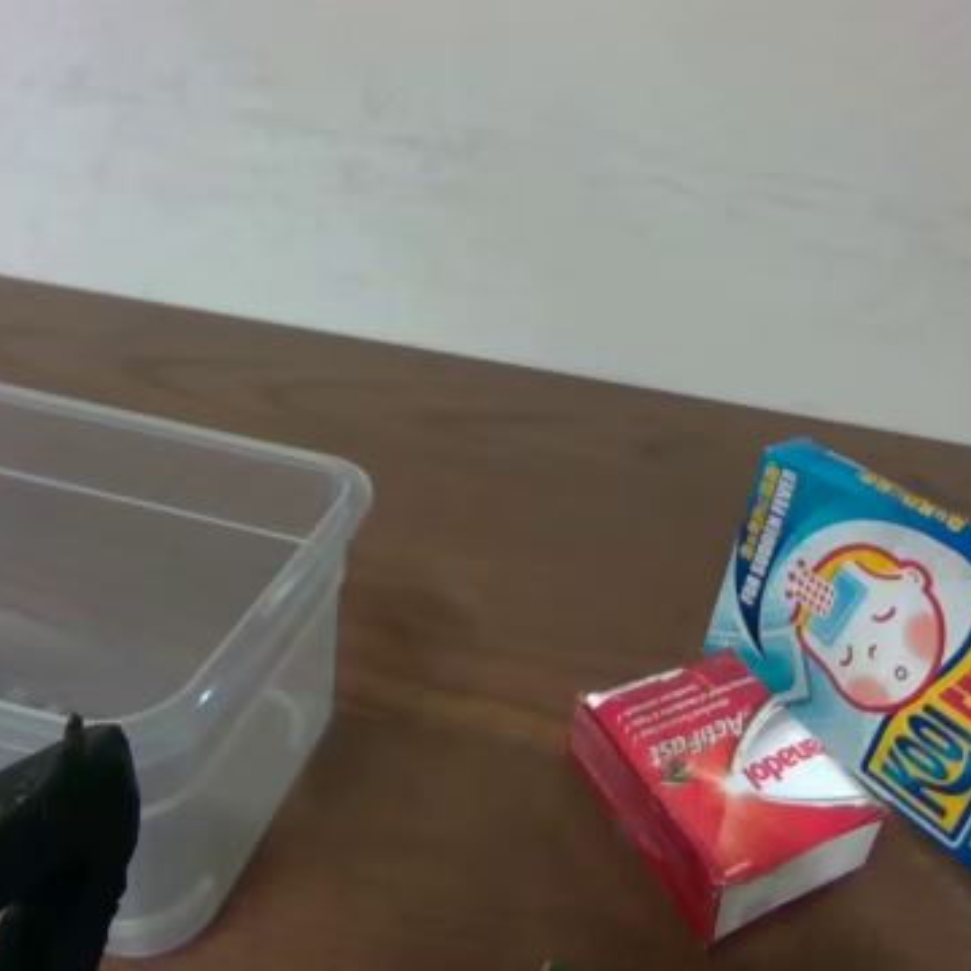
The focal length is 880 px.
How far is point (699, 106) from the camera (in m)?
0.523
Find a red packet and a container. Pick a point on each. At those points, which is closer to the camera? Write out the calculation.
Red packet: at (745, 813), depth ≈ 26.7 cm
Container: at (9, 556), depth ≈ 34.3 cm
Depths: 26.7 < 34.3
Closer to the camera: red packet
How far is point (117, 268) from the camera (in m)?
0.628
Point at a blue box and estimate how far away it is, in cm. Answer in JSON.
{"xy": [937, 648], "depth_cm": 29.6}
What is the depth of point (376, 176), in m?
0.568
